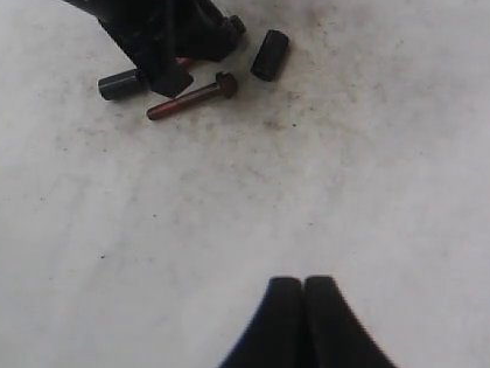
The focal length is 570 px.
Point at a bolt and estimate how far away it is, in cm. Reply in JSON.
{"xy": [226, 85], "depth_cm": 42.2}
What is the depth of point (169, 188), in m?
0.42
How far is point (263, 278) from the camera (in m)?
0.38
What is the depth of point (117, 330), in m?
0.39
